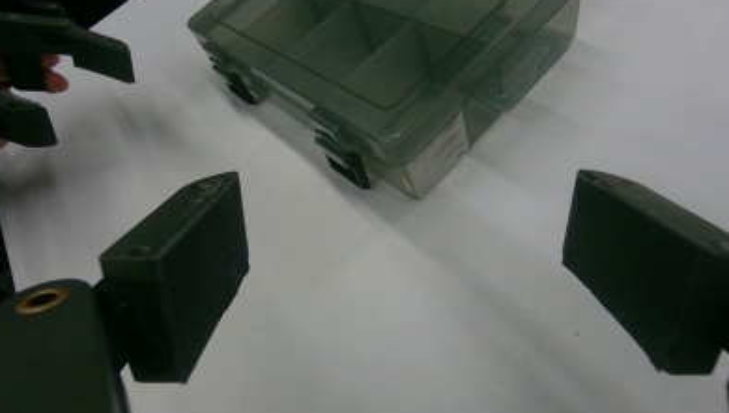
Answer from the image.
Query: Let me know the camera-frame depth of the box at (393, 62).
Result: 18cm
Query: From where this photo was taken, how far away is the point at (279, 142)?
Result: 24cm
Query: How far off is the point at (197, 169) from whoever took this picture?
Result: 26cm
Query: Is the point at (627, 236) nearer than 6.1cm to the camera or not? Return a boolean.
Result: False
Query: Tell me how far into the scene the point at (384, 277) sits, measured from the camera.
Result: 17cm
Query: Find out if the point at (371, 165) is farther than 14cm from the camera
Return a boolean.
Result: True
